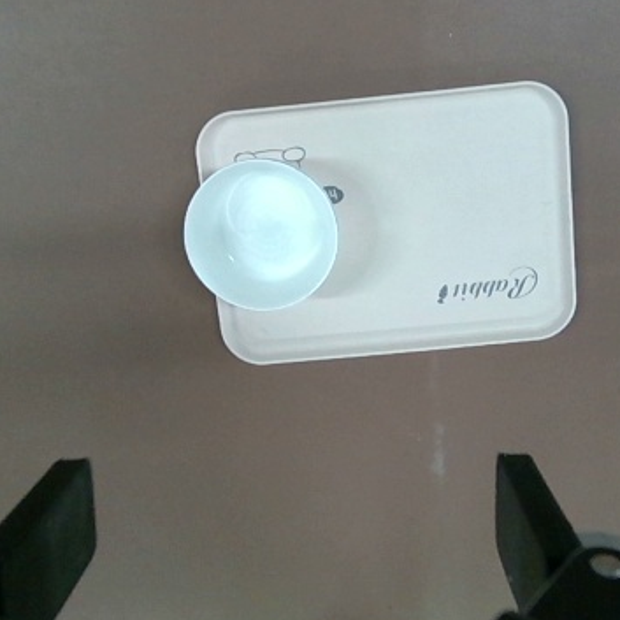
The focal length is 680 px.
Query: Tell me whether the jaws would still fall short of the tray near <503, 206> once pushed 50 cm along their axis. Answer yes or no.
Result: no
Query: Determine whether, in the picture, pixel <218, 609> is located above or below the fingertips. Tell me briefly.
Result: In the picture, pixel <218, 609> is below the fingertips.
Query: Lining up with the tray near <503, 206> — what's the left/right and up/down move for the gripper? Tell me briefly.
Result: That's 14.6 cm to the right and 3.0 cm up.
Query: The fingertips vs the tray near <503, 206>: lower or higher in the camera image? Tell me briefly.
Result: The fingertips are lower in the camera image.
